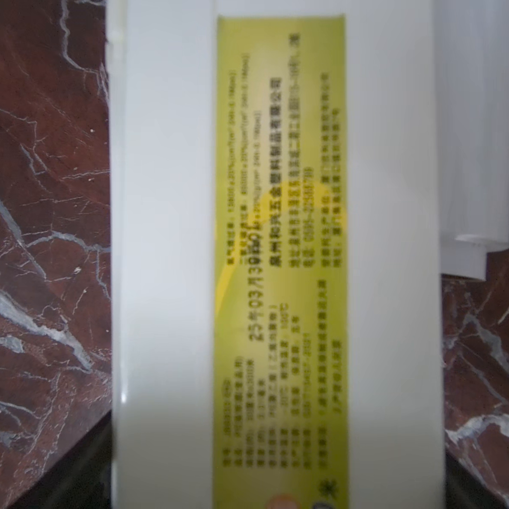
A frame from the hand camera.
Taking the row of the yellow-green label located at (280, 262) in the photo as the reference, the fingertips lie below it.
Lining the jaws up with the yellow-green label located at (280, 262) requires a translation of 0.5 cm to the right and 5.7 cm up.
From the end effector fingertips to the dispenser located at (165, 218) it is 6.9 cm.
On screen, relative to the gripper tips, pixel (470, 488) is lower.
